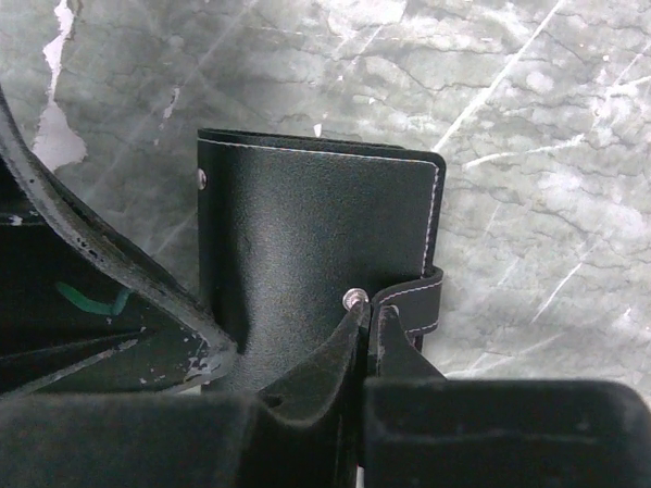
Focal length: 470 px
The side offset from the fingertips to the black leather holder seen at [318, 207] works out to 1.8 centimeters to the left.
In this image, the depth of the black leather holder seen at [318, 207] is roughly 15.3 centimeters.
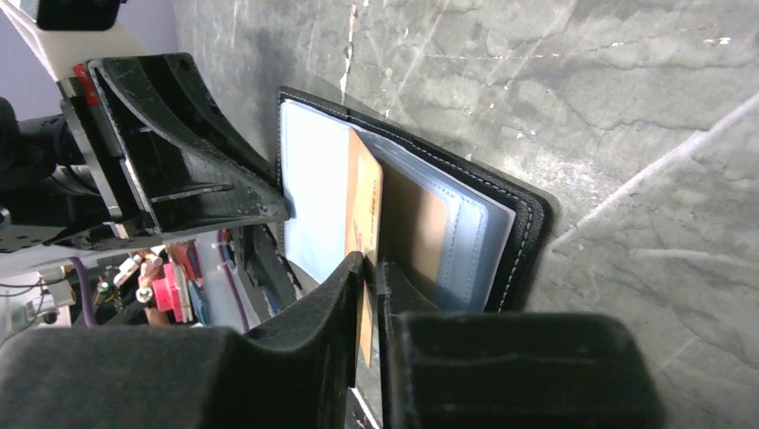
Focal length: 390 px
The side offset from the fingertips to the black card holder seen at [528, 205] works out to 4.3 centimeters to the right.
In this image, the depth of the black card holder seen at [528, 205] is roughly 10.2 centimeters.
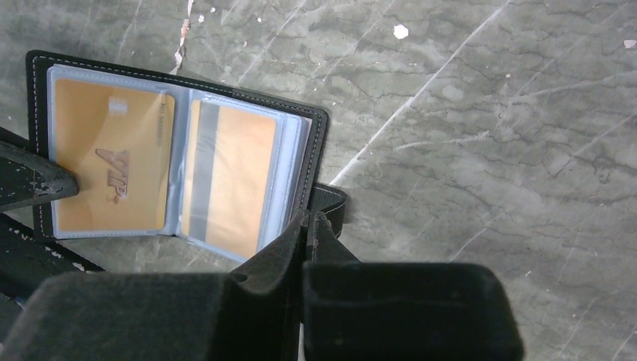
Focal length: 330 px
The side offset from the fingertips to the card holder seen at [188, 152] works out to 7.6 centimeters to the left.
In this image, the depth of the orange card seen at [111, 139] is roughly 18.1 centimeters.
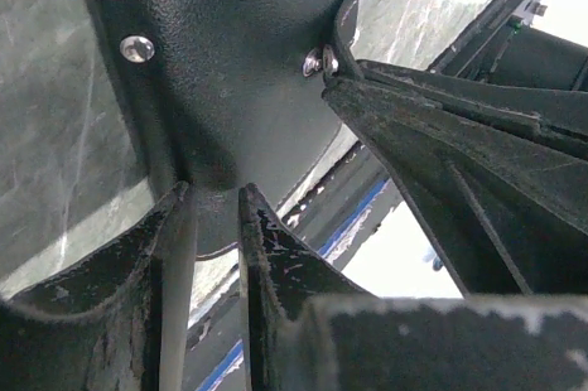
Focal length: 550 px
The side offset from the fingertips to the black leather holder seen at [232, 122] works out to 0.5 centimeters to the right.
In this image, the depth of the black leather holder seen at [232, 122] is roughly 14.1 centimeters.
